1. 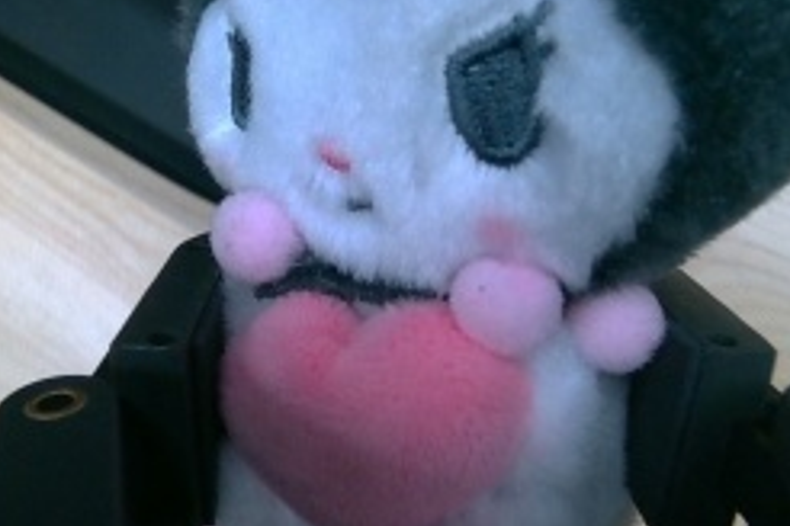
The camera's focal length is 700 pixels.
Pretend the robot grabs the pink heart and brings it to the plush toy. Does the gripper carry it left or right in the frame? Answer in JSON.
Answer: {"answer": "right"}
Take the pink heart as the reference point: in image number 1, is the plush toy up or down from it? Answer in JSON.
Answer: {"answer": "up"}
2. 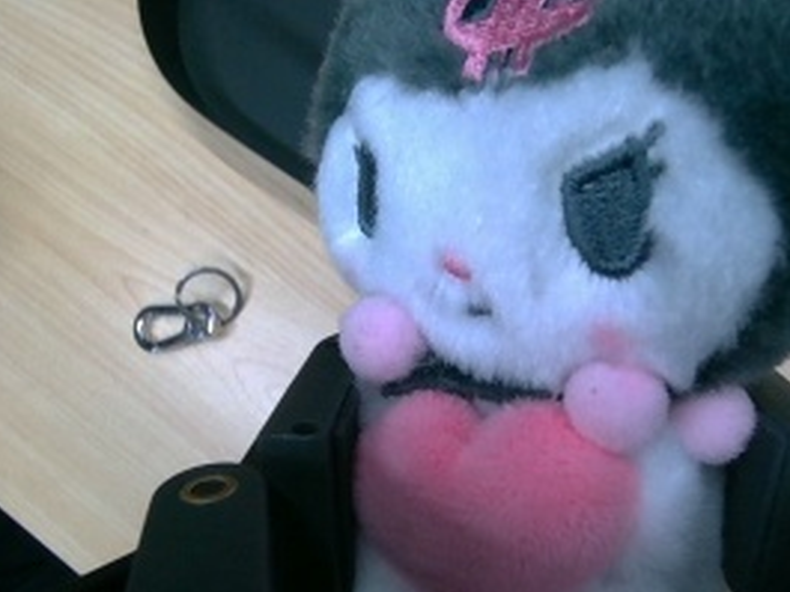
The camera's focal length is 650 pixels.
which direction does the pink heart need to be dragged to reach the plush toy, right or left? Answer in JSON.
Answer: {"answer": "right"}
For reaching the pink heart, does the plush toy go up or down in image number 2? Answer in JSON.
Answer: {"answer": "down"}
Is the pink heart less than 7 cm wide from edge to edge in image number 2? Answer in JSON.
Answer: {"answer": true}
